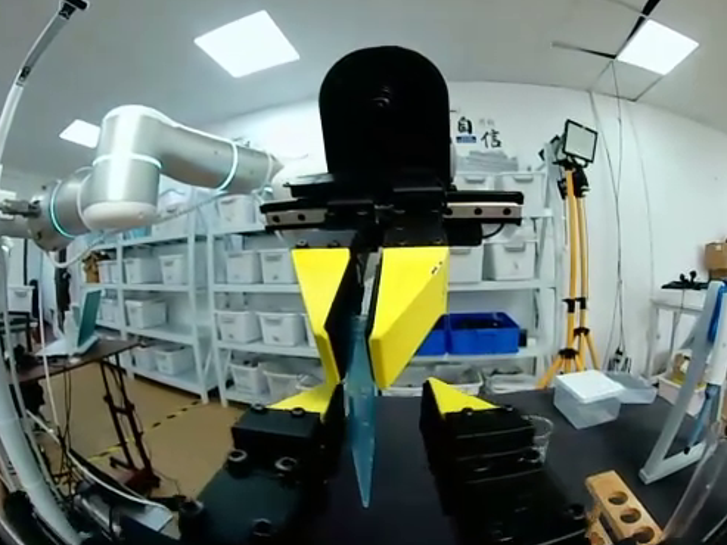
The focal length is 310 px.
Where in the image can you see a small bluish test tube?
(362,432)

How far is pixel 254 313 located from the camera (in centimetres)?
212.3

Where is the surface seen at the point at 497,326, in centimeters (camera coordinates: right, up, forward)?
(87.6, -35.7, 188.9)

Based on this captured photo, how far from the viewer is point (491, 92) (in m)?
2.147

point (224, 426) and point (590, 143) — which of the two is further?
point (224, 426)

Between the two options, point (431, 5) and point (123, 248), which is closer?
point (431, 5)

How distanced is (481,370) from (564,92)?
249.2 centimetres

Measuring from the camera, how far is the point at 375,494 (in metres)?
0.344

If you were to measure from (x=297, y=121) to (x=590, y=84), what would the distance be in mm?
2704

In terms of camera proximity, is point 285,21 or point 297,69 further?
point 297,69

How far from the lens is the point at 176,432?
5.292ft

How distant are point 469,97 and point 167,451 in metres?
3.376

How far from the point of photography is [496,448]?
0.237 ft

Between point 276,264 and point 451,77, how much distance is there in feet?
6.769

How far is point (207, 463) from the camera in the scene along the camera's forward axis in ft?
4.404

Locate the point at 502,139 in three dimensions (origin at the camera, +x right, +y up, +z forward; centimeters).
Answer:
(108.9, 106.8, 213.9)

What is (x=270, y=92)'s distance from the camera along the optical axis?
2.395 metres

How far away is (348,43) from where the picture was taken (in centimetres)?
180.2
